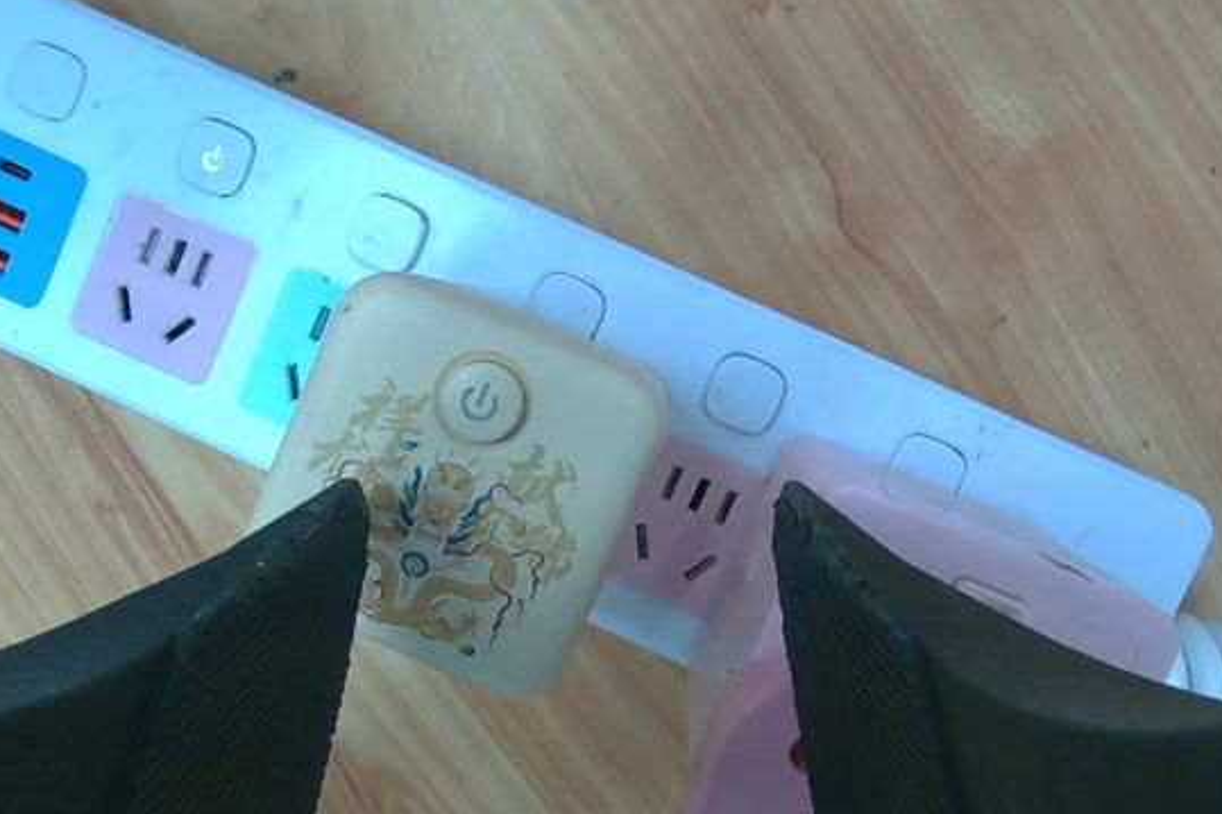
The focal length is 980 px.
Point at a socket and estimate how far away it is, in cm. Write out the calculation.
Location: (166, 280)
Edge pixels: (134, 356), (192, 221)
Size in pixels = sqrt((192 - 134)^2 + (356 - 221)^2) = 147 px
Physical size ≈ 3.3 cm
Depth = focal length * physical size / size in pixels = 980 * 3.3 / 147 = 22.0 cm
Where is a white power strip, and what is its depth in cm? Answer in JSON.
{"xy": [300, 205], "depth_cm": 21.1}
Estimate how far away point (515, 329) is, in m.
0.152
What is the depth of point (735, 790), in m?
0.137
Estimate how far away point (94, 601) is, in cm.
25.0
